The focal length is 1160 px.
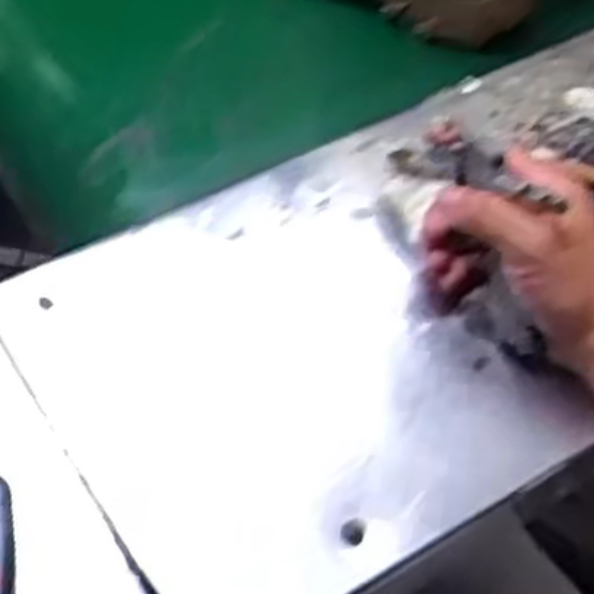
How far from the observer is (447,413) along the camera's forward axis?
0.627 m

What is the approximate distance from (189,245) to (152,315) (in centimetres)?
5.0

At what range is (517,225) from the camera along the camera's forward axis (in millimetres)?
604

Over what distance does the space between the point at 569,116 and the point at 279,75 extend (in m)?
0.213

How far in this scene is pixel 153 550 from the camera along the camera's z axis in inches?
23.60

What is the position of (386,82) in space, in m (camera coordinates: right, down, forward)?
(0.066, -0.158, 0.858)

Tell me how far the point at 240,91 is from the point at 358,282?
0.233 metres

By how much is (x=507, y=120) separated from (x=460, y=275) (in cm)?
15.2

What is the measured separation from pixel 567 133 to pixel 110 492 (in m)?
0.351

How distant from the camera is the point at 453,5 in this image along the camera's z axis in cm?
81.9

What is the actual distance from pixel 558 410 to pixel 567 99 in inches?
9.10

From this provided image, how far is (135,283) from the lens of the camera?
2.180 ft

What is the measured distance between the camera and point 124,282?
663mm

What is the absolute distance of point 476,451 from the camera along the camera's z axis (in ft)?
2.028

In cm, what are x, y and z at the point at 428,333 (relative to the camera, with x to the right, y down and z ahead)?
(7.0, 1.9, 64.7)

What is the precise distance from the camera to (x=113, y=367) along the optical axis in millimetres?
639

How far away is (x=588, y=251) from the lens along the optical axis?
1.977ft

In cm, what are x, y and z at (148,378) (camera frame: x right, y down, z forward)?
(-8.2, 4.4, 64.3)
